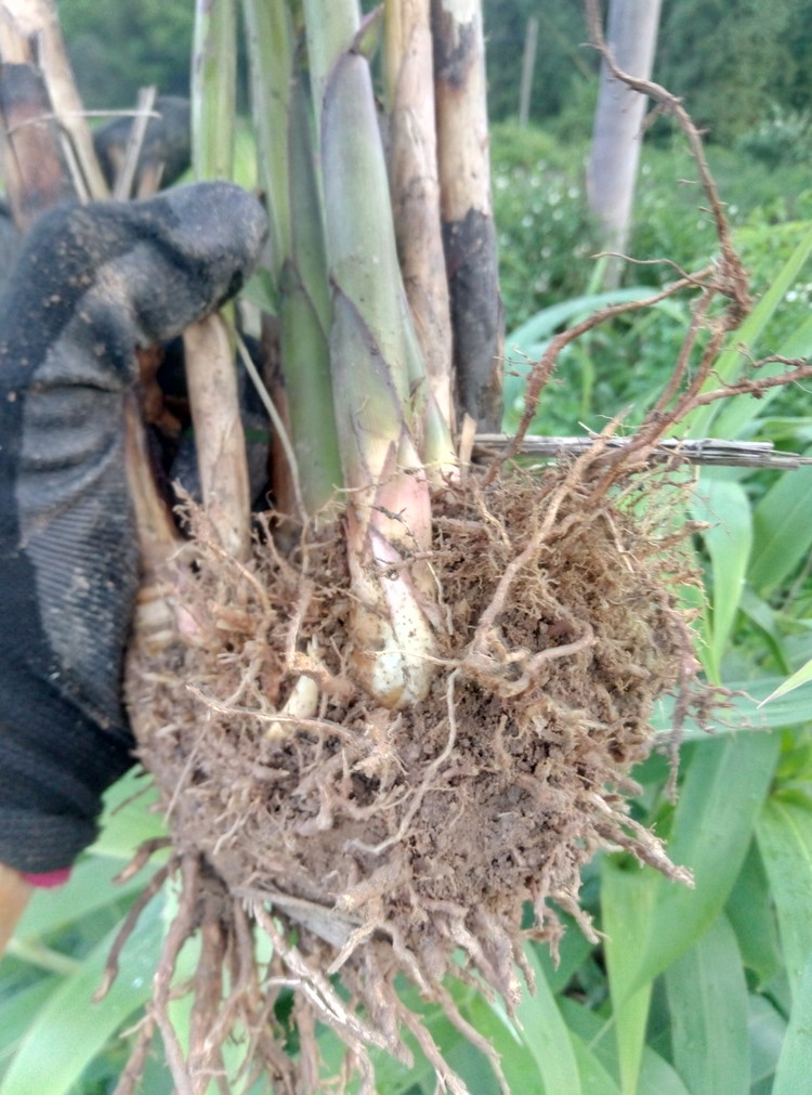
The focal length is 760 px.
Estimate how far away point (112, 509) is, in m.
0.228
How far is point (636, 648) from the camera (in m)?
0.183
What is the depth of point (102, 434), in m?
0.225
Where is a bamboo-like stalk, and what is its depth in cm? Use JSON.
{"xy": [218, 430], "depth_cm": 22.0}
